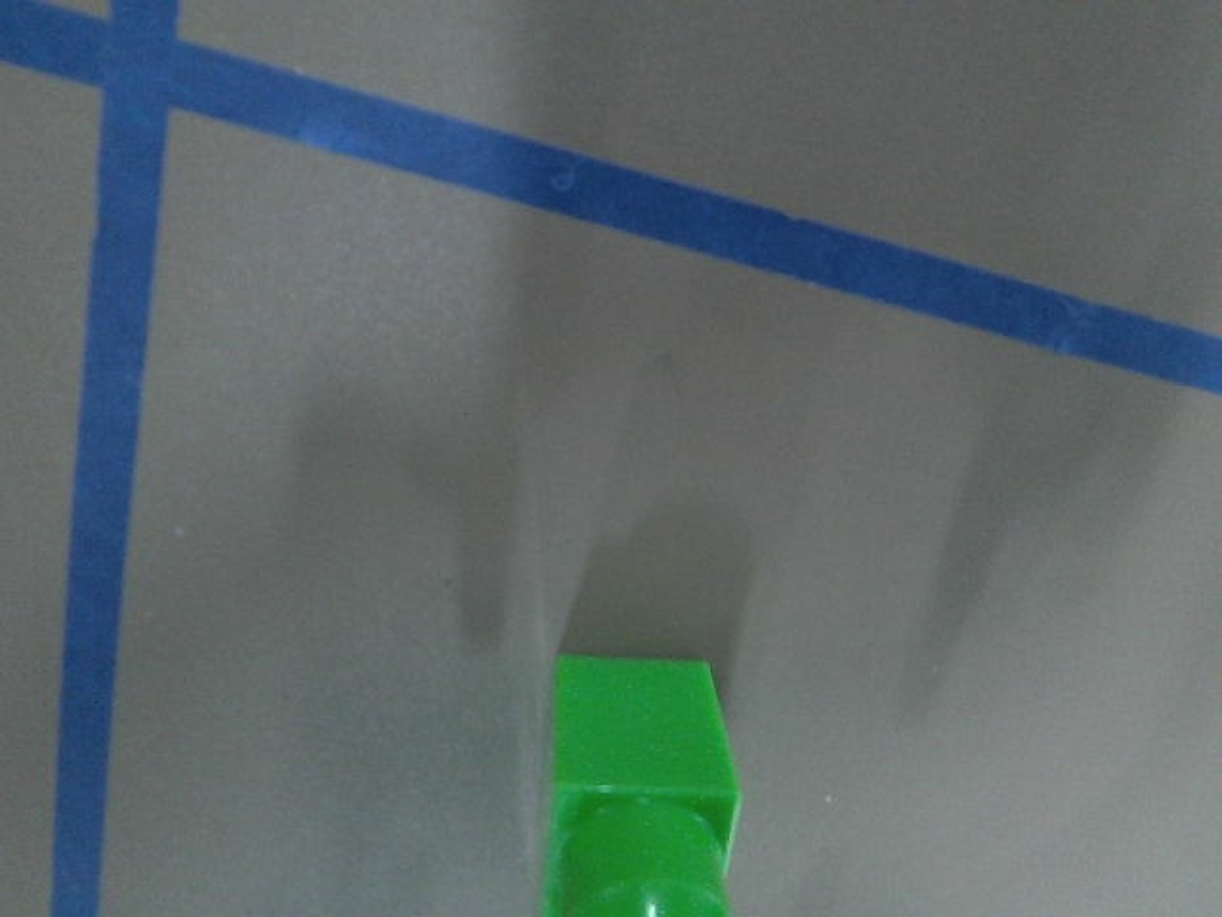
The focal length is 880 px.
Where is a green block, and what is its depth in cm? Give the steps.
Location: (642, 795)
Edges: (555, 785), (738, 794)
Apparent span = sqrt((738 - 555)**2 + (794 - 785)**2) = 183 px
Actual span ~ 3.0 cm
Depth = focal length * actual span / apparent span = 880 * 3.0 / 183 = 14.4 cm
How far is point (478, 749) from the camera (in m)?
0.184
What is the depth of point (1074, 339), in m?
0.159
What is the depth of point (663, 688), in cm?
16.9
